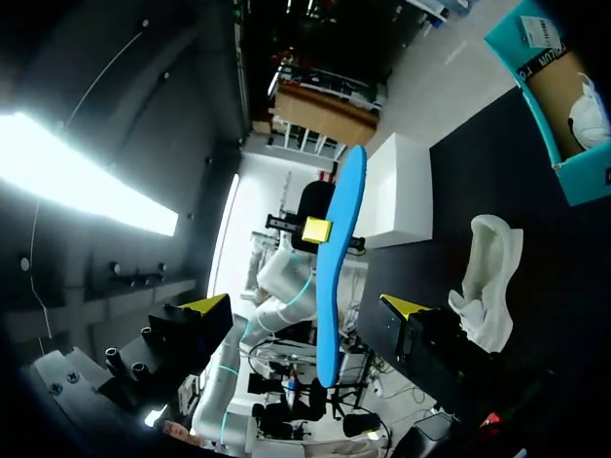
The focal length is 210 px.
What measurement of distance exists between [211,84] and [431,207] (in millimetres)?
4138

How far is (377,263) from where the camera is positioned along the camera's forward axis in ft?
2.58

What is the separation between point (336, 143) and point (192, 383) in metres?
7.34

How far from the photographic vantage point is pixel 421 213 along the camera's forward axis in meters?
0.50

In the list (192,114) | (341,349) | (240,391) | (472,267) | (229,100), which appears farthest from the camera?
(240,391)

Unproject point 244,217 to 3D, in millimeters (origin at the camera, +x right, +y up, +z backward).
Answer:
(-1475, 282, -4848)

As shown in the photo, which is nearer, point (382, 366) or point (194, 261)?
point (382, 366)

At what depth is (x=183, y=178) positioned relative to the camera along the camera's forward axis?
12.143ft

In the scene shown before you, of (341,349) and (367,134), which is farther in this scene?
(367,134)

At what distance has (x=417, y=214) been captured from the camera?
495 millimetres

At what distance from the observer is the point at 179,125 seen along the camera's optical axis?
2862 millimetres

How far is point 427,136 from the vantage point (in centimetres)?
164.3

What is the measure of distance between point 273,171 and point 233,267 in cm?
258.9

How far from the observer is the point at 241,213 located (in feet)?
15.92

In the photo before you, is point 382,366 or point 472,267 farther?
point 382,366

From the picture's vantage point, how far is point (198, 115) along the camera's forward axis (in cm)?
333.9

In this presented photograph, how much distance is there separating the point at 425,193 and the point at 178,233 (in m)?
4.70

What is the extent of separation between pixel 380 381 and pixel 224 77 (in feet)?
16.35

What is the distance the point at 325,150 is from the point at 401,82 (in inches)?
118.34

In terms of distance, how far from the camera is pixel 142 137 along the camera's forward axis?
6.642 ft

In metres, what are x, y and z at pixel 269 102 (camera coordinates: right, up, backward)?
(-0.905, 3.116, -4.345)

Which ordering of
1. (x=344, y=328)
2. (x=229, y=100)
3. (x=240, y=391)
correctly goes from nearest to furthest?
(x=344, y=328), (x=229, y=100), (x=240, y=391)

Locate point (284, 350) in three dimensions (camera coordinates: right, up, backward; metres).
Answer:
(-0.226, -1.314, -1.942)
